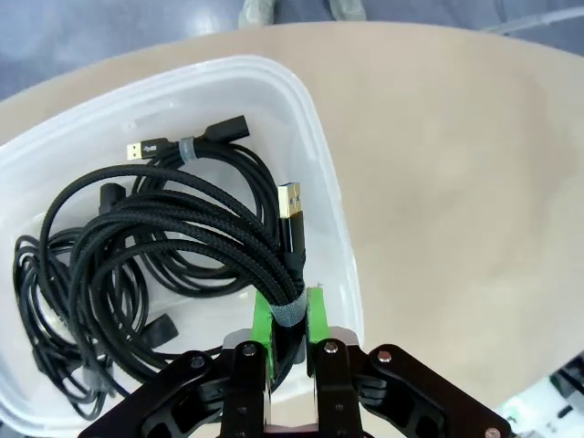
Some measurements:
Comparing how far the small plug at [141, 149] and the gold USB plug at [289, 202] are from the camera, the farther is the small plug.
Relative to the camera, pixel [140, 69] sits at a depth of 24.6 cm.
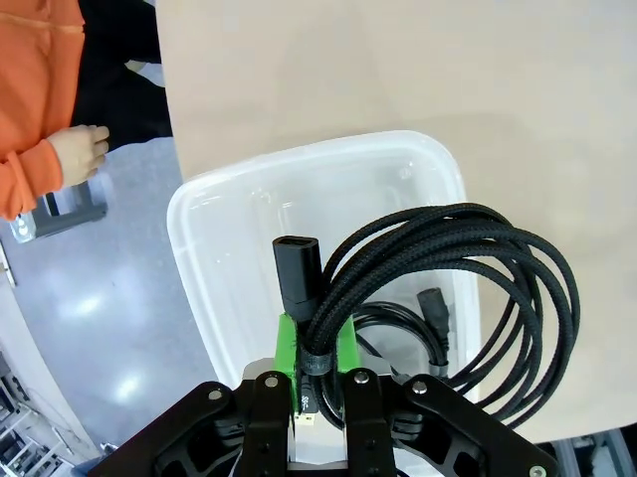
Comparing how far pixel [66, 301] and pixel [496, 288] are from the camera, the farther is pixel [66, 301].
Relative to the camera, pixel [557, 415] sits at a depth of 35.5 cm.
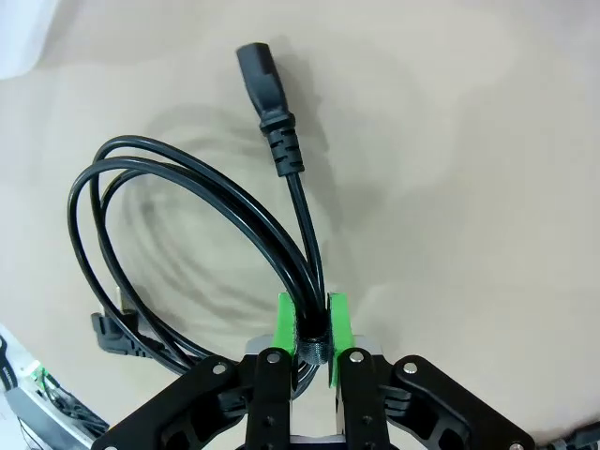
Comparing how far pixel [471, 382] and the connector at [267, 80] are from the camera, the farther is pixel [471, 382].
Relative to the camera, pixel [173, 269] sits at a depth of 20.9 cm.
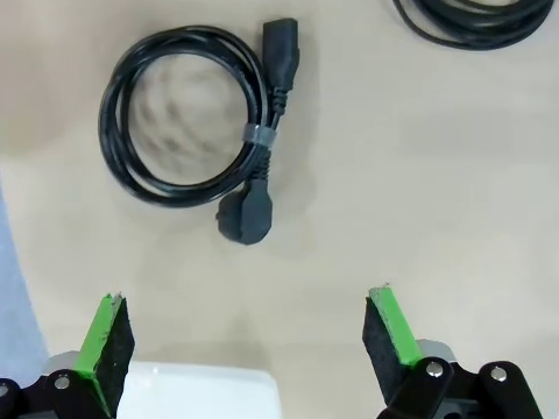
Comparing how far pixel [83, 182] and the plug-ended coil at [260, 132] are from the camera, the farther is pixel [83, 182].
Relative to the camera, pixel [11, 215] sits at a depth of 33.8 cm.
